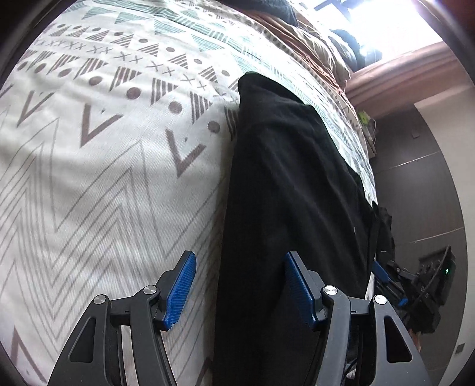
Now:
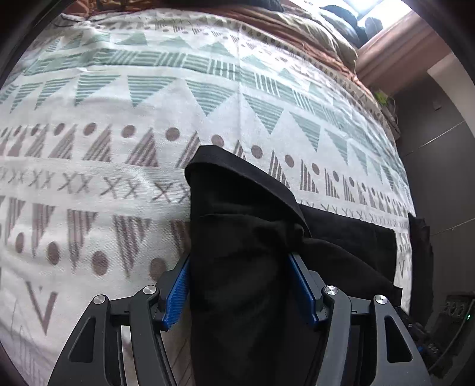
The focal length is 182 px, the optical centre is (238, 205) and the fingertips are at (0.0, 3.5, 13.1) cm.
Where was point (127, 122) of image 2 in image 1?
[195, 57]
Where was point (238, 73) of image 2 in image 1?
[260, 60]
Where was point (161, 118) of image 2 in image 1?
[217, 64]
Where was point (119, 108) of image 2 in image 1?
[189, 48]
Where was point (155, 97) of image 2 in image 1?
[213, 52]
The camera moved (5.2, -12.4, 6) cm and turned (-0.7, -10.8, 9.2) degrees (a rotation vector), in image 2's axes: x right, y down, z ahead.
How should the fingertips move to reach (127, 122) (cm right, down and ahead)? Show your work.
Same point in image 1: (195, 57)
Lens distortion: large, but it mostly cancels out here
With the camera's turn undone = (195, 57) rotated by (0.7, 10.8, -9.2) degrees = (207, 65)
Parallax in x = 207 - 127 = 80 px
Pixels from centre = 207 - 238 = -31 px
Depth = (focal length × move right - pixels from centre × move ahead) / parallax = (182 × 5.2 - (-31) × 6) / 80 = (946.4 - (-186)) / 80 = 1132.4 / 80 = 14.2 cm
Right of the camera ≈ -11.1 cm
Down from the camera ≈ -8.4 cm
From the fingertips = (right, down, depth) - fingertips = (-11.1, -8.4, 14.2) - (0.0, 3.5, 13.1) = (-11.1, -11.9, 1.1) cm
Between the fingers? no
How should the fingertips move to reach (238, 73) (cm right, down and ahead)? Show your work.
Same point in image 1: (260, 60)
Lens distortion: large, but it mostly cancels out here
With the camera's turn undone = (260, 60) rotated by (0.7, 10.8, -9.2) degrees = (271, 47)
Parallax in x = 271 - 238 = 33 px
Pixels from centre = 271 - 238 = 33 px
Depth = (focal length × move right - pixels from centre × move ahead) / parallax = (182 × 5.2 - 33 × 6) / 33 = (946.4 - 198) / 33 = 748.4 / 33 = 22.7 cm
Right of the camera ≈ -0.1 cm
Down from the camera ≈ -20.5 cm
From the fingertips = (right, down, depth) - fingertips = (-0.1, -20.5, 22.7) - (0.0, 3.5, 13.1) = (-0.1, -24.0, 9.6) cm
Between the fingers? no
